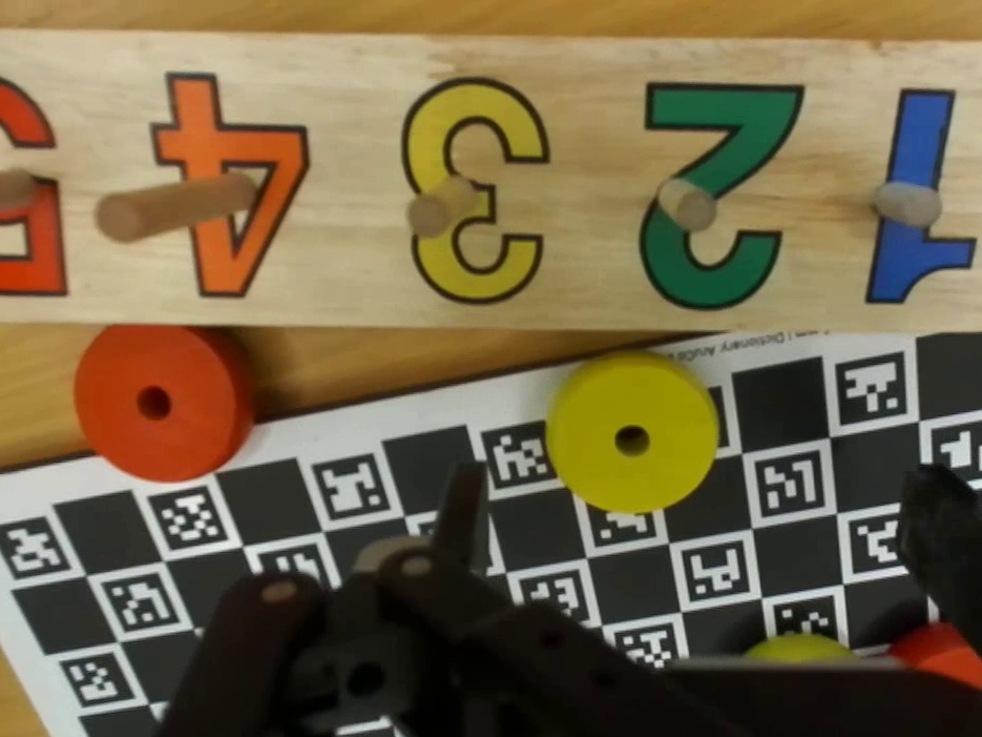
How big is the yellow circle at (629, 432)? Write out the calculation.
Physical span ≈ 3.6 cm
Opposite edges: (546, 432), (717, 432)
Span in the image = 717 - 546 = 171 px
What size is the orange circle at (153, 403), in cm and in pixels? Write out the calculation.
Physical span ≈ 3.7 cm
Opposite edges: (75, 403), (251, 403)
Span in the image = 251 - 75 = 176 px
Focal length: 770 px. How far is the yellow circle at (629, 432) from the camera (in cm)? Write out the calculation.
Depth = focal length * physical span / span in the image = 770 * 3.6 / 171 = 16.2 cm
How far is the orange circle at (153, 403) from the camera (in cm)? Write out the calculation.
Depth = focal length * physical span / span in the image = 770 * 3.7 / 176 = 16.2 cm
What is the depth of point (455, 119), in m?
0.139
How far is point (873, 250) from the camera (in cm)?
14.7
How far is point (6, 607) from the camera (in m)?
0.190
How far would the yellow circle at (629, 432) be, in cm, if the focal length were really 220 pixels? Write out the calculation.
Depth = focal length * physical span / span in the image = 220 * 3.6 / 171 = 4.6 cm
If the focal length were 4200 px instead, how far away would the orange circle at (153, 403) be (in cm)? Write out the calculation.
Depth = focal length * physical span / span in the image = 4200 * 3.7 / 176 = 88.3 cm
